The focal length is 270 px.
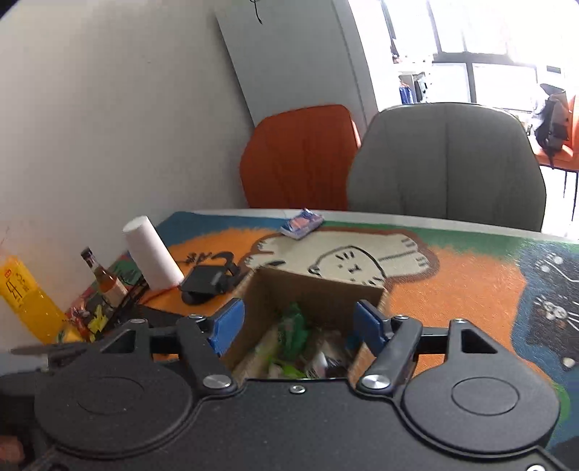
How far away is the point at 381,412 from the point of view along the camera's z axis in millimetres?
47

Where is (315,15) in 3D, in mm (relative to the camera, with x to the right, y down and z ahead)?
(57, -704, 631)

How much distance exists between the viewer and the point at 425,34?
194.5cm

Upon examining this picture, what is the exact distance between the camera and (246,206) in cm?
109.2

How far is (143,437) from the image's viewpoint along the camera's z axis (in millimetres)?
34

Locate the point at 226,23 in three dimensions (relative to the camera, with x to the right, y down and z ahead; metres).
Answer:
(-0.270, -0.820, 0.758)

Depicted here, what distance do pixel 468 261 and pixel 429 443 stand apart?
1.220 ft

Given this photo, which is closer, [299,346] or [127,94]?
[299,346]

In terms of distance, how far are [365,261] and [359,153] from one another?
0.293 metres

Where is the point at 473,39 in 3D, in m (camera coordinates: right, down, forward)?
(1.772, -2.015, 1.700)

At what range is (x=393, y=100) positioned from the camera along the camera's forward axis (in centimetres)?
92.0

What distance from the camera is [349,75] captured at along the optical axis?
0.733 meters

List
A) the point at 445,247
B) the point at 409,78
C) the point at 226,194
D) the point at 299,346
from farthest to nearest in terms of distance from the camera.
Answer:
1. the point at 409,78
2. the point at 226,194
3. the point at 445,247
4. the point at 299,346

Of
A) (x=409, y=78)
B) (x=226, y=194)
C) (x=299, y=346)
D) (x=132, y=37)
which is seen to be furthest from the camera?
(x=409, y=78)

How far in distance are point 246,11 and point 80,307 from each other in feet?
3.505

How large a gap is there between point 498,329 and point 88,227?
91.4 centimetres

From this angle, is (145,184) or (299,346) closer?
(299,346)

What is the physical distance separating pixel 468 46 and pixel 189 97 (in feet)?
8.994

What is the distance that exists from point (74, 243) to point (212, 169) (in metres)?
0.558

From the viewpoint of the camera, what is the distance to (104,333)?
1.313 ft

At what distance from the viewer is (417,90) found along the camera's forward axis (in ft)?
4.470

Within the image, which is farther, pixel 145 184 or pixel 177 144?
pixel 177 144

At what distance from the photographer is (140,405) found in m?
0.042
